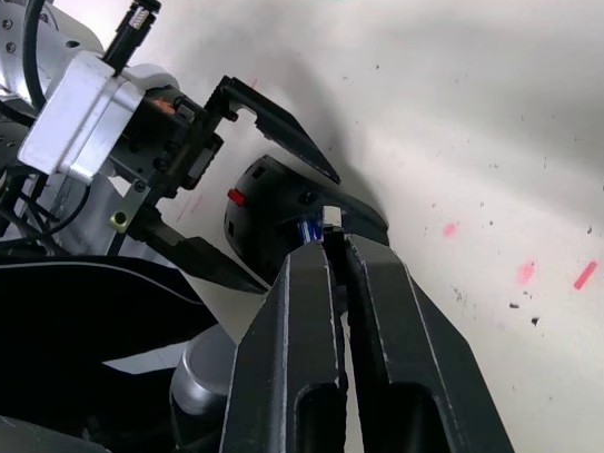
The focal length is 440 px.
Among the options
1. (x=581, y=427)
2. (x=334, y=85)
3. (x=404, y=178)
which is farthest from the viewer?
(x=334, y=85)

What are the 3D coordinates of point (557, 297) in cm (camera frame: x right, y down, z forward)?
(9.1, 2.5, 15.6)

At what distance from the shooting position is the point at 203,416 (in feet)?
1.328

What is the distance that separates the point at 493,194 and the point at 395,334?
5.22 inches

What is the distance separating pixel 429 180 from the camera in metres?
0.196

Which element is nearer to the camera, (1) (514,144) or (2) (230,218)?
(1) (514,144)

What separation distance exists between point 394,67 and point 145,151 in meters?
0.132

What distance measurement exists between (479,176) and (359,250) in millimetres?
119

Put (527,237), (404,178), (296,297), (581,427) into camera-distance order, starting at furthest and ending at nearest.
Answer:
(404,178), (527,237), (581,427), (296,297)

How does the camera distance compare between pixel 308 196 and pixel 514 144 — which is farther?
pixel 308 196

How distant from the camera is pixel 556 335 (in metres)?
0.154

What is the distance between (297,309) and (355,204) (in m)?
0.146

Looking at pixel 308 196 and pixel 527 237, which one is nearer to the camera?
pixel 527 237

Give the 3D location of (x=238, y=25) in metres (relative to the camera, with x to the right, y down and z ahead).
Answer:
(-0.045, -0.143, 0.305)

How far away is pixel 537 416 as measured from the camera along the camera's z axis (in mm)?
153

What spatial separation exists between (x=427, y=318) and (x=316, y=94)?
7.90 inches

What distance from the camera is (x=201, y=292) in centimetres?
27.7

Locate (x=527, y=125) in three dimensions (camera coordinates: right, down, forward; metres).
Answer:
(0.090, -0.040, 0.174)

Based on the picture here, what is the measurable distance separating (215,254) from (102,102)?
9.7 centimetres

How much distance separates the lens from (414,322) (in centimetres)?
6.7

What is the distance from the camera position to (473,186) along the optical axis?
183mm

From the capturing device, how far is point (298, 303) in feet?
0.231

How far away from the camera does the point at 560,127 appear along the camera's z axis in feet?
0.548
